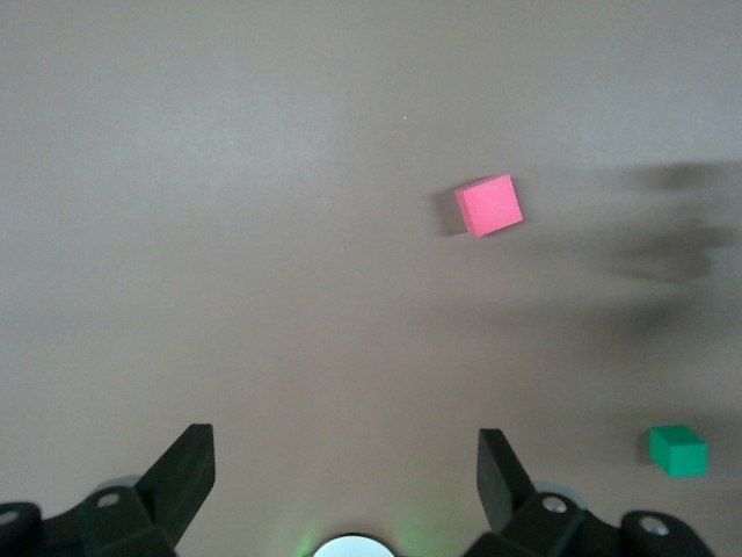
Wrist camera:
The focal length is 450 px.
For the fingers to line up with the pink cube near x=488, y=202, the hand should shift 14.8 centimeters right.
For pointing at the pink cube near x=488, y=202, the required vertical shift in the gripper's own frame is up.
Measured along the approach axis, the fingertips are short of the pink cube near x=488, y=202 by 39.5 centimeters.
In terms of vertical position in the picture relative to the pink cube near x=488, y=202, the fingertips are further down.
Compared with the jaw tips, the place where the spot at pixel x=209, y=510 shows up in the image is lower.
